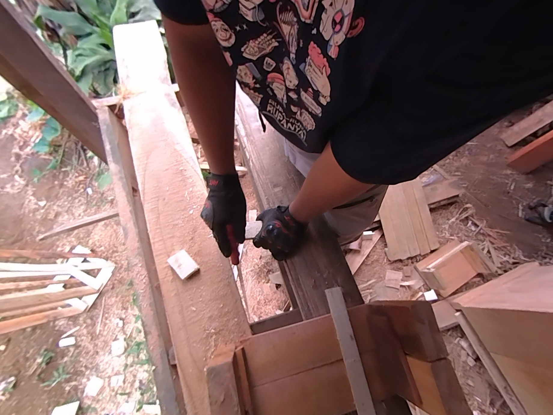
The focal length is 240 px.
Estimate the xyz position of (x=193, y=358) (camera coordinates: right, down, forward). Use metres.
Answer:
(-0.180, 0.327, 0.515)

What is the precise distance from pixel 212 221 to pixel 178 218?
0.657 feet

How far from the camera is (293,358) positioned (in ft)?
1.712

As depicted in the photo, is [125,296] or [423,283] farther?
[125,296]

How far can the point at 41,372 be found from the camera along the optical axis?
5.191ft

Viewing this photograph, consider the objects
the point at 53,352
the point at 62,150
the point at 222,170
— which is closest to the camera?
the point at 222,170

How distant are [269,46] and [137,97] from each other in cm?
65.6

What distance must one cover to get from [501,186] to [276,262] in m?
1.375

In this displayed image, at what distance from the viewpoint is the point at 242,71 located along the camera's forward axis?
333mm

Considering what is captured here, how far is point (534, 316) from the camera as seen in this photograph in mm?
885

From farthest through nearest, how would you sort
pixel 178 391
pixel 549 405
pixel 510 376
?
pixel 510 376, pixel 549 405, pixel 178 391

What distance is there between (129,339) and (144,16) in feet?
6.625

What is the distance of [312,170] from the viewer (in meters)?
0.444

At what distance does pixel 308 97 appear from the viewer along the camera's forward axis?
282mm

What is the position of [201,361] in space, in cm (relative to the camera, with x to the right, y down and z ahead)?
(-16.4, 33.4, 51.5)

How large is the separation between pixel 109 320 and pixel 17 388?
22.95 inches

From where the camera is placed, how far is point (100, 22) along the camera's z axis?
117.1cm

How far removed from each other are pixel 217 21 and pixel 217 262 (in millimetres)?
478

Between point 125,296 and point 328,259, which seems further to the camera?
point 125,296

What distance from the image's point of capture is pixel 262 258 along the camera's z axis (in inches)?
49.46

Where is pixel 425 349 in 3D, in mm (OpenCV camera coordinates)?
(250, 238, 398)

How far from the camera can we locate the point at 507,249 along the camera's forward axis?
1240 mm

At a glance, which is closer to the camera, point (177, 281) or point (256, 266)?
point (177, 281)
